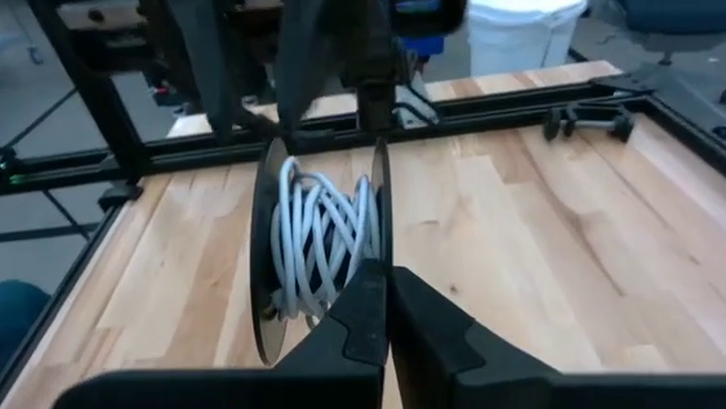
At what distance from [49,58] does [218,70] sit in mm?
4743

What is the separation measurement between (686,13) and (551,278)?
173.9cm

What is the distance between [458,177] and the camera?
0.517 meters

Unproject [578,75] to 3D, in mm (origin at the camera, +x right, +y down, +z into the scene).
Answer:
(343, -206, 680)

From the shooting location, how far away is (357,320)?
0.239ft

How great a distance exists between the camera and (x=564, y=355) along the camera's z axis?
1.072 feet

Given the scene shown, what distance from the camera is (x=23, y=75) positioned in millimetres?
3499

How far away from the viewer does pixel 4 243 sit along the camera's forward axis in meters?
1.750

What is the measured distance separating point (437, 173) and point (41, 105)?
349.1 centimetres

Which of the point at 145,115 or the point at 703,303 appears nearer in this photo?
the point at 703,303

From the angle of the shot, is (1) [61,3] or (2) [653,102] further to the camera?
(2) [653,102]

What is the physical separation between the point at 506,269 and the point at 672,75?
2074 mm

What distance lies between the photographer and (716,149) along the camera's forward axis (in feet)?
1.578

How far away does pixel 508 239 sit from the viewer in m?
0.429

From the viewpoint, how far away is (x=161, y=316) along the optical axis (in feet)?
1.303

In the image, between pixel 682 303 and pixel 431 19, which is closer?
pixel 431 19

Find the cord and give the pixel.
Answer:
(317,244)

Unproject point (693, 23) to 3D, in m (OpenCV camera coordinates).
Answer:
(1.211, -0.664, 1.578)
